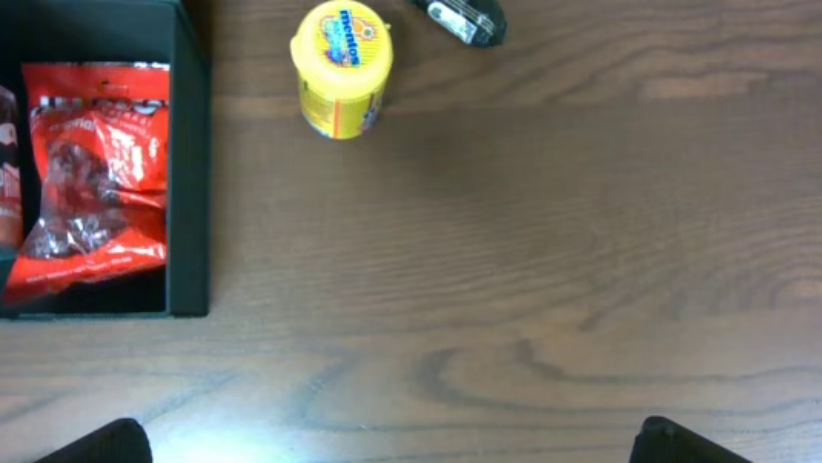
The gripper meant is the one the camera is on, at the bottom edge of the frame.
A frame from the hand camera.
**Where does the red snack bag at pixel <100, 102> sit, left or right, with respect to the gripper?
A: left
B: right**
A: left

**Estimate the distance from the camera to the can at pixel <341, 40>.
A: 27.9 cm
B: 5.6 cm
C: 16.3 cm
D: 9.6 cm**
A: 27.9 cm

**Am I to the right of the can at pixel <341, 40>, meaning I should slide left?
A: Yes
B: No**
A: Yes

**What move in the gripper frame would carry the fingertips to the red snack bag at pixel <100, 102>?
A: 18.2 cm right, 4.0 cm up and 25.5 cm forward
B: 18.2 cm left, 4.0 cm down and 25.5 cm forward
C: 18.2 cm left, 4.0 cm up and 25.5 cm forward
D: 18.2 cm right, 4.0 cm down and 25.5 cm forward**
C: 18.2 cm left, 4.0 cm up and 25.5 cm forward

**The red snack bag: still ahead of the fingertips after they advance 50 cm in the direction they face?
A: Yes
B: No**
B: No

